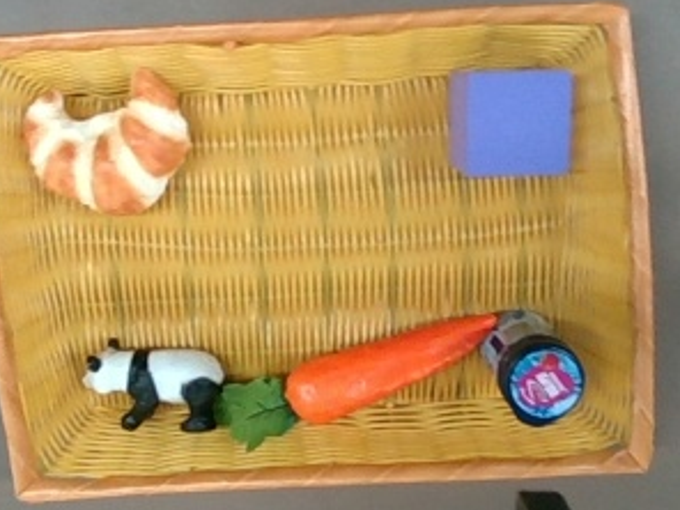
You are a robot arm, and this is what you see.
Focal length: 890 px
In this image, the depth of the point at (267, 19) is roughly 568 millimeters.
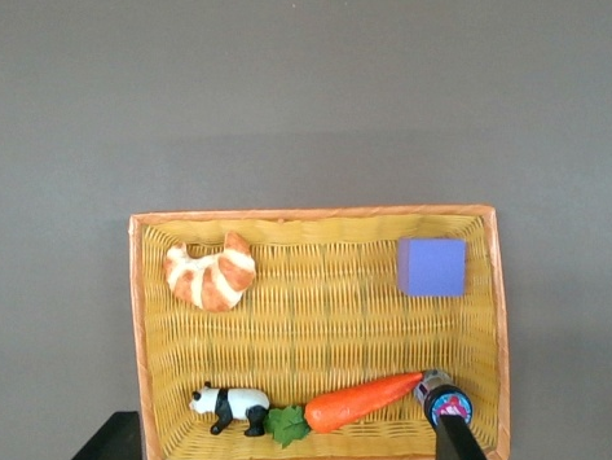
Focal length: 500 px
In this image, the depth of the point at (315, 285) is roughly 594 millimeters.
